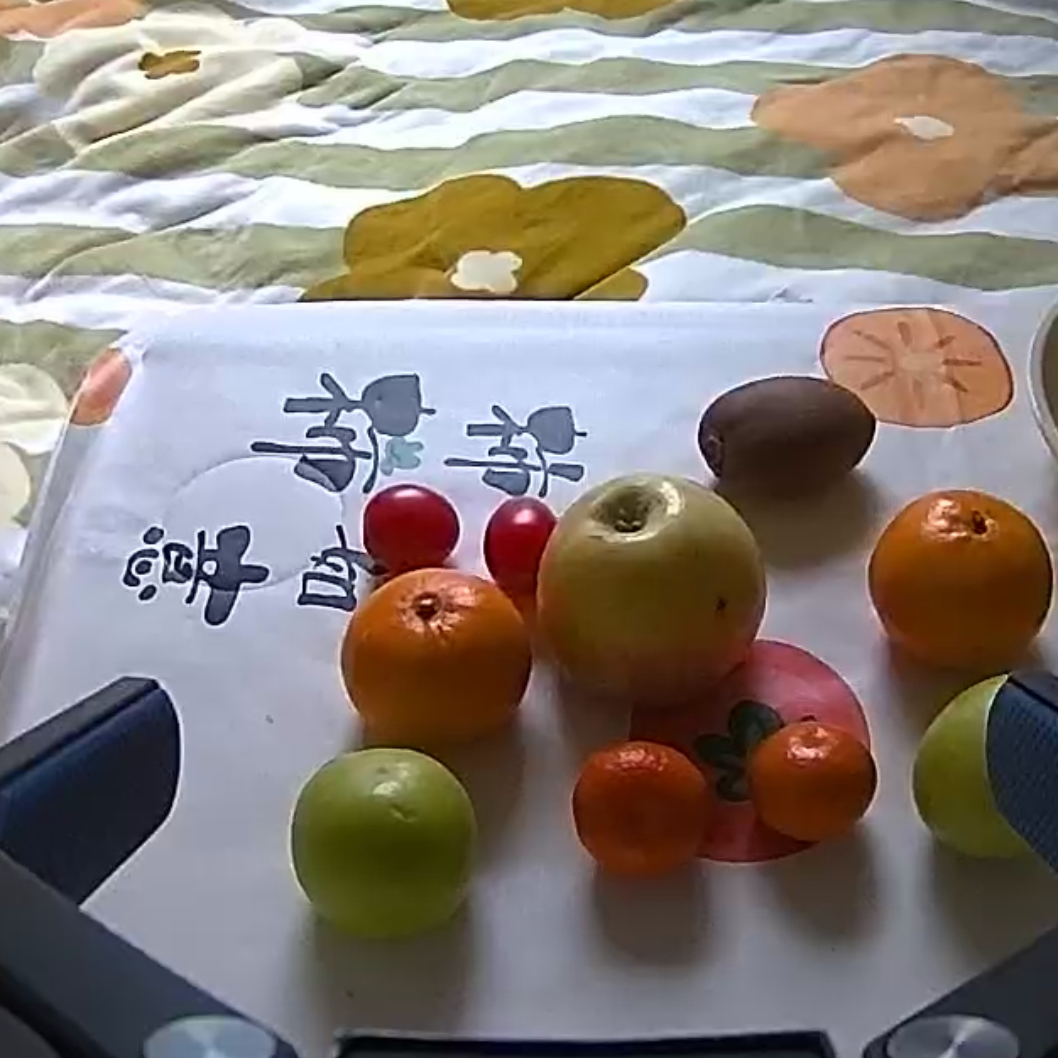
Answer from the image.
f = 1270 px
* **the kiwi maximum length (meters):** 0.067
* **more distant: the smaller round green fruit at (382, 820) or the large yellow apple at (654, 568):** large yellow apple
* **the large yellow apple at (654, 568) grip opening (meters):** 0.070
